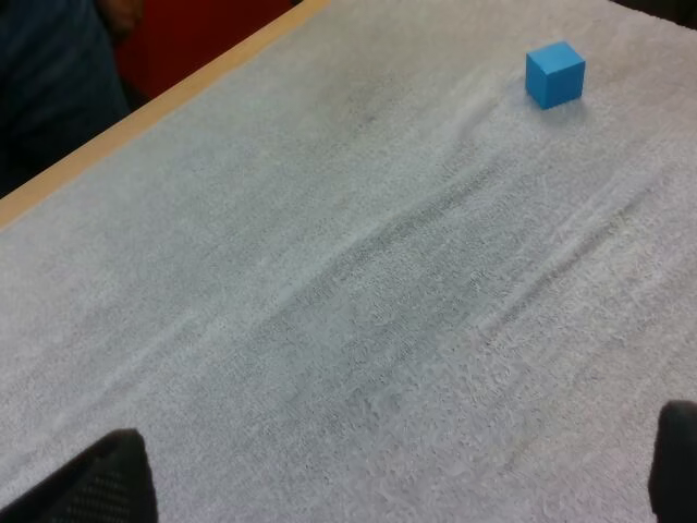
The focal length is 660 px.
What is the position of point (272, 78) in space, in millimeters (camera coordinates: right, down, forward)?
(-93, -201, 687)

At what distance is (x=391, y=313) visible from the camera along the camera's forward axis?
49.4 cm

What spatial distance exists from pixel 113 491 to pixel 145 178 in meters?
0.59

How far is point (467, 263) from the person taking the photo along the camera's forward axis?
0.51 meters

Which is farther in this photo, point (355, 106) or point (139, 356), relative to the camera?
point (355, 106)

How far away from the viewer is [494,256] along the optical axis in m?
0.51

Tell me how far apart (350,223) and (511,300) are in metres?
0.15

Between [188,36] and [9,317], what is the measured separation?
0.76m

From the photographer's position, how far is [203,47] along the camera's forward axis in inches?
47.27

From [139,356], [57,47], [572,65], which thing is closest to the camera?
[139,356]

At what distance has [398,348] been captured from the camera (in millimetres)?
476

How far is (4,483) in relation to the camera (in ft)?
1.56

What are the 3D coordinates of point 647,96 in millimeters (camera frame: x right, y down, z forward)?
(243, -151, 570)

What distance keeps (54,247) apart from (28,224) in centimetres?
5.0

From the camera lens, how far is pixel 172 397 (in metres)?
0.49

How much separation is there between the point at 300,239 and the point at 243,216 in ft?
0.21

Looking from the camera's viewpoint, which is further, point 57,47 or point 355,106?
point 57,47

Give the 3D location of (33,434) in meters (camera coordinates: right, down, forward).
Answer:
(-0.244, 0.119, 0.495)

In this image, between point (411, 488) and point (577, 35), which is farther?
point (577, 35)

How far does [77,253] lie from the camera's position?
596 mm

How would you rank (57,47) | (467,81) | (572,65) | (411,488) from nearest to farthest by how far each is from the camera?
(411,488) → (572,65) → (467,81) → (57,47)

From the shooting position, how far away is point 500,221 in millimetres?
524

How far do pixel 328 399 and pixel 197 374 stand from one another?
4.16 inches
